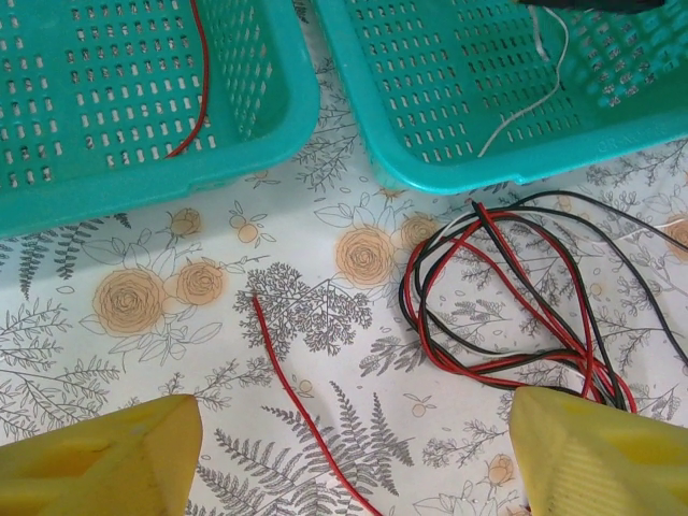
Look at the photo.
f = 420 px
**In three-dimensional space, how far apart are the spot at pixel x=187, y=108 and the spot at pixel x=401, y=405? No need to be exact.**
Around 0.24 m.

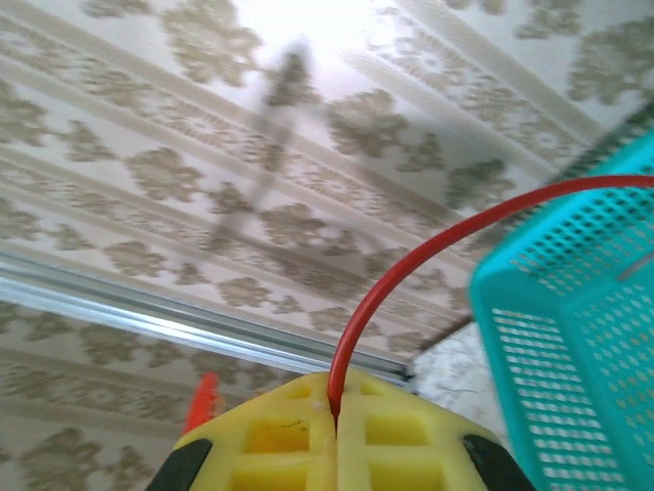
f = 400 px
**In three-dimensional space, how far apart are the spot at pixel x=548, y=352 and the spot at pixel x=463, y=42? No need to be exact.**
Around 0.30 m.

